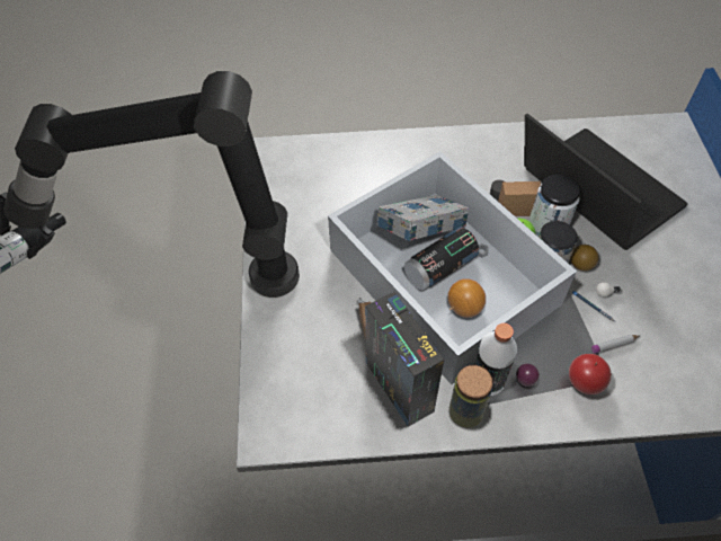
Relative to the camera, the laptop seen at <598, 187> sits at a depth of 1.4 m.
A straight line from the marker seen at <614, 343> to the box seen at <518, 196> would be 0.4 m long.
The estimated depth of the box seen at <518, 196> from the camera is 1.5 m.
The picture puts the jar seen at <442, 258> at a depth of 1.4 m.
